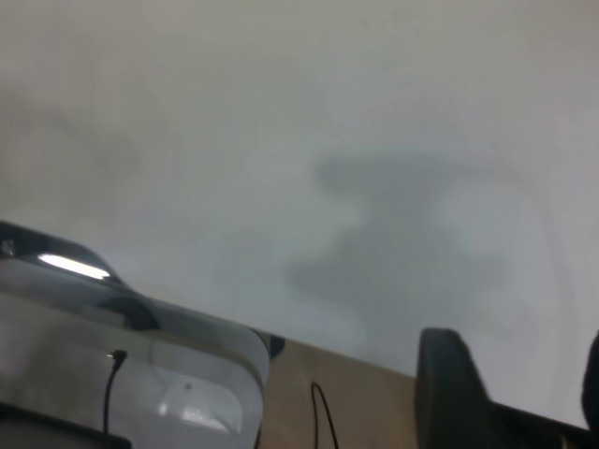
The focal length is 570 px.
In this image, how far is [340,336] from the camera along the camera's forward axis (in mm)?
441

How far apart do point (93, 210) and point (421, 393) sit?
0.364 metres

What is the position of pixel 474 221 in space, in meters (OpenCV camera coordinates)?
(0.135, -0.006, 0.431)

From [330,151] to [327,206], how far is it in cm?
4.1

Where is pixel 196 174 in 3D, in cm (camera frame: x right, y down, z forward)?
(-7.4, -4.1, 42.7)

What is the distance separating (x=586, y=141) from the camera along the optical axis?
1.391 feet

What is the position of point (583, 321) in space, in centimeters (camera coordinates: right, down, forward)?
(22.0, 7.0, 43.8)

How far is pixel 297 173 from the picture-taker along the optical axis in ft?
1.401

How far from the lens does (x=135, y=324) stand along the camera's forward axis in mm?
442

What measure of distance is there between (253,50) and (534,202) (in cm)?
23.7

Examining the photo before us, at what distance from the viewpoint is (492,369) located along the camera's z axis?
0.442 m

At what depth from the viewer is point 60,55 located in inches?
16.39

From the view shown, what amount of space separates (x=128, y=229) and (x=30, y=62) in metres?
0.139

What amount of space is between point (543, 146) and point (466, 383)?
0.370 meters

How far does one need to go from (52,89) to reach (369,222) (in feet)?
0.829

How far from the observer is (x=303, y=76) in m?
0.419

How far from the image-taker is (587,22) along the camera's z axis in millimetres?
414

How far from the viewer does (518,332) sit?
0.439 m
